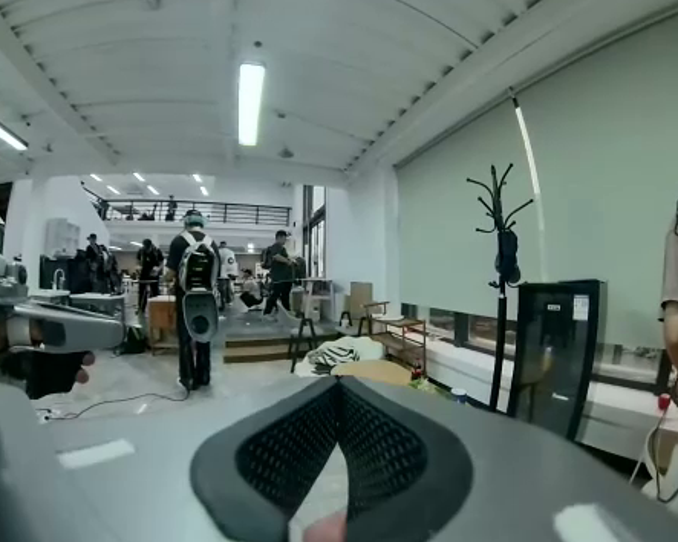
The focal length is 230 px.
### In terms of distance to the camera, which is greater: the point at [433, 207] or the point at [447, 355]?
The point at [433, 207]

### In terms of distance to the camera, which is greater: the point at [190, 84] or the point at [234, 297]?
The point at [234, 297]

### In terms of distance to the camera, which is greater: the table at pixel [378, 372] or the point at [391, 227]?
The point at [391, 227]

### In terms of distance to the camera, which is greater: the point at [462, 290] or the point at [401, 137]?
The point at [401, 137]

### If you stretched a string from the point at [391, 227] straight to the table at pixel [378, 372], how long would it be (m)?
1.78 m

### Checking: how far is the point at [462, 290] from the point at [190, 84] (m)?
3.01 m

